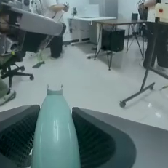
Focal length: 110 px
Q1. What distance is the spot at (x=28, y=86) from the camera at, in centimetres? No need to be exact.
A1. Close to 172 cm.

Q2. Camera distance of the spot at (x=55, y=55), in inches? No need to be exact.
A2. 104 in from the camera.

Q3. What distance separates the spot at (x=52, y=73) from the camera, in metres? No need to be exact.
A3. It's 2.07 m away.

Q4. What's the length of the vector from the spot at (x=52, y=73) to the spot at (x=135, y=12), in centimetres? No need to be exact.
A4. Approximately 415 cm.

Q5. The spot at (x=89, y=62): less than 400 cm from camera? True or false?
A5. true

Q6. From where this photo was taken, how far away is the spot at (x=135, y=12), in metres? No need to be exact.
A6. It's about 3.81 m away.

